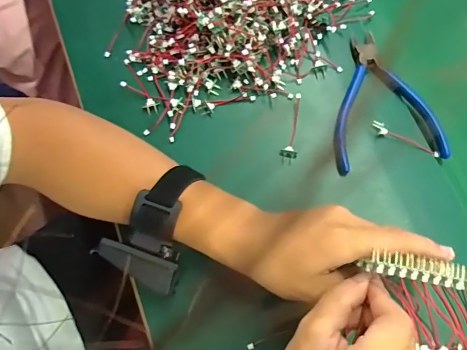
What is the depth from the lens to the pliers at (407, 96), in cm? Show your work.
Edges: (352, 38), (449, 156)
Physical size across the line of sight: about 14.6 cm
Size in pixels = sqrt((449 - 352)^2 + (156 - 38)^2) = 153 px
Focal length: about 410 px
Depth = focal length * physical size / size in pixels = 410 * 14.6 / 153 = 39.1 cm
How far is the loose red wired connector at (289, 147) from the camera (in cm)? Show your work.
Edges: (300, 94), (285, 157)
Physical size across the line of sight: about 6.2 cm
Size in pixels = sqrt((300 - 285)^2 + (157 - 94)^2) = 65 px
Depth = focal length * physical size / size in pixels = 410 * 6.2 / 65 = 39.1 cm
